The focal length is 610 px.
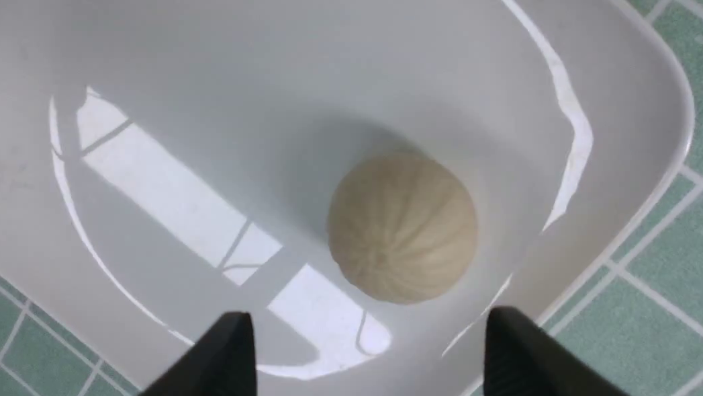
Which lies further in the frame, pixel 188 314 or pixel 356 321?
pixel 188 314

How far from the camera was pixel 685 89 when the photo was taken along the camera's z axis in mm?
196

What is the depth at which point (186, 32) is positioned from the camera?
0.252 metres

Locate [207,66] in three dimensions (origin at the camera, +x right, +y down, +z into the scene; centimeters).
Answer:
(-6.0, -5.5, 25.3)

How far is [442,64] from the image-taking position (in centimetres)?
22.2

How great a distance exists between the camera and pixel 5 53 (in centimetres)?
25.9

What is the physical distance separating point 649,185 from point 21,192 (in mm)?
267

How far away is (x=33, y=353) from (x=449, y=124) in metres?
0.265

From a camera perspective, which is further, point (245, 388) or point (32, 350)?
point (32, 350)

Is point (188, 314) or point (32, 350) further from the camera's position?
point (32, 350)

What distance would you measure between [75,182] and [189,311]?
81 mm

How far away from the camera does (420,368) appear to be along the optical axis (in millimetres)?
253

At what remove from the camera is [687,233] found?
0.219 metres

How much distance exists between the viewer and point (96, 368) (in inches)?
12.76

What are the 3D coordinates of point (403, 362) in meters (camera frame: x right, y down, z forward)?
(0.022, 0.069, 0.257)

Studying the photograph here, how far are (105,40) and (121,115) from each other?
0.033 m

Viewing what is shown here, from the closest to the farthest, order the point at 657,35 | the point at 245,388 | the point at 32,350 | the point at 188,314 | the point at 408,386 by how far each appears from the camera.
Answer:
the point at 245,388 < the point at 657,35 < the point at 408,386 < the point at 188,314 < the point at 32,350

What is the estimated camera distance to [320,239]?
257 millimetres

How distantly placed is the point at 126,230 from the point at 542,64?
197mm

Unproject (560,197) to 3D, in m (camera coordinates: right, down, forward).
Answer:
(0.074, 0.000, 0.216)

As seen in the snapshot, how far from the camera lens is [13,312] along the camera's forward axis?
0.335m

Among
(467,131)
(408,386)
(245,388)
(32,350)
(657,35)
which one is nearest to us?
(245,388)

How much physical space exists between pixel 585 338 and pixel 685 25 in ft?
0.390
